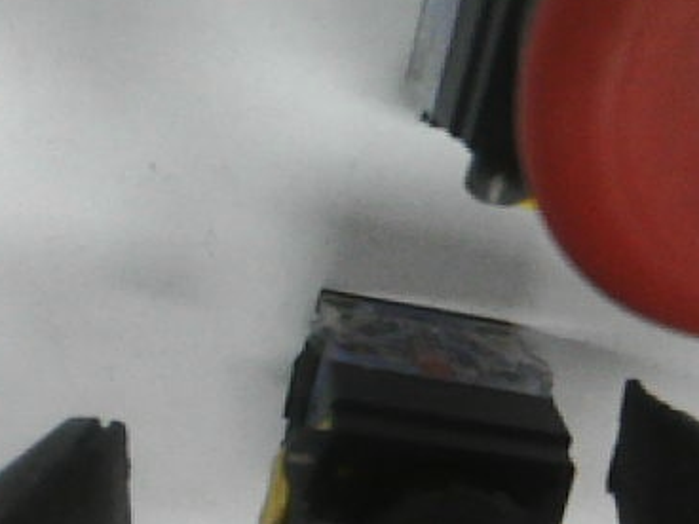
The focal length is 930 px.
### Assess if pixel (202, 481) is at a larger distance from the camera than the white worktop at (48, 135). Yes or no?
yes

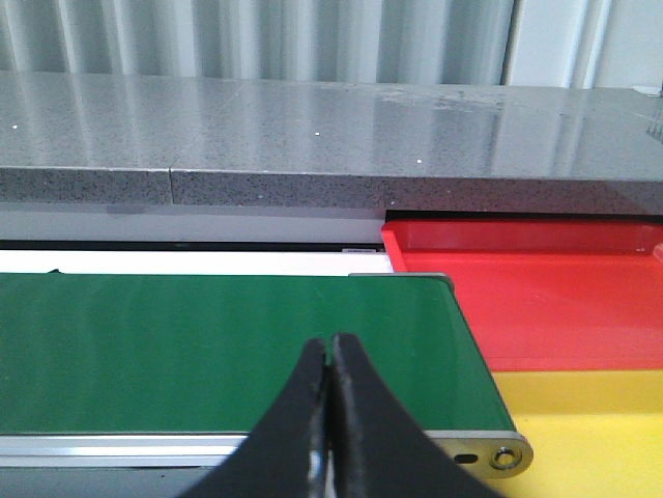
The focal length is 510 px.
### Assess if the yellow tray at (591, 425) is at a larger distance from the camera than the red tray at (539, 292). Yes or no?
no

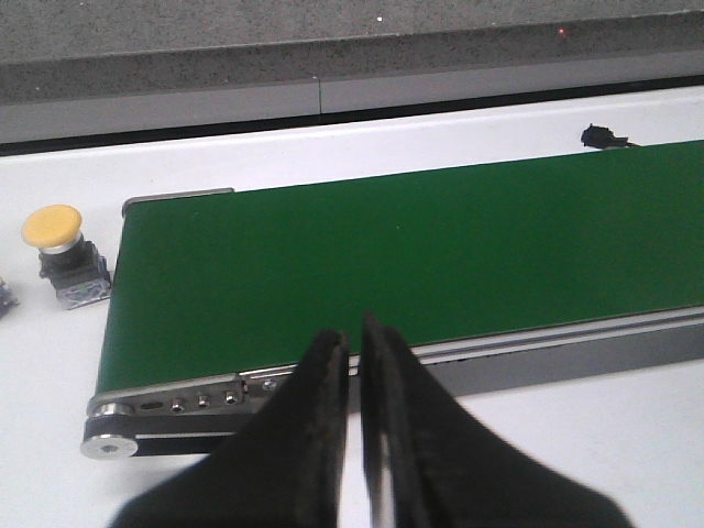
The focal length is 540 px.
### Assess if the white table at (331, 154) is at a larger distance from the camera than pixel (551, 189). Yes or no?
yes

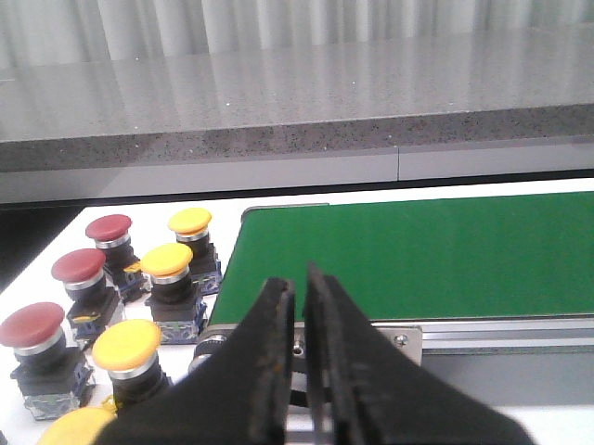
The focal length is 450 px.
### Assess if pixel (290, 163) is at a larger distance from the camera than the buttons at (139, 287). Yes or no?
yes

